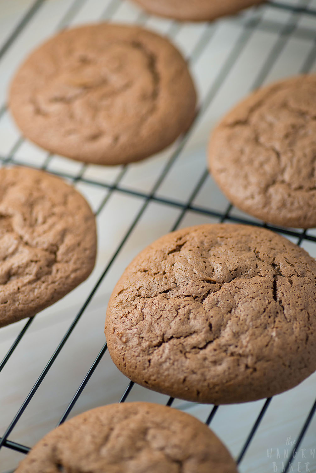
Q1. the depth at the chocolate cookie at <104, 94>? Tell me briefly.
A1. It's roughly 12.0 inches from the lens.

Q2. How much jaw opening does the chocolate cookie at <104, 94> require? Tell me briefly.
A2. About 3.1 inches across.

